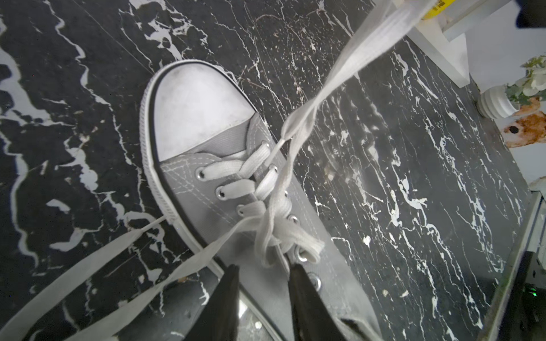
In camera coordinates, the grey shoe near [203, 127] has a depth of 114 mm.
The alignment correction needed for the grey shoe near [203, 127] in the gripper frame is 38 mm left and 56 mm up.
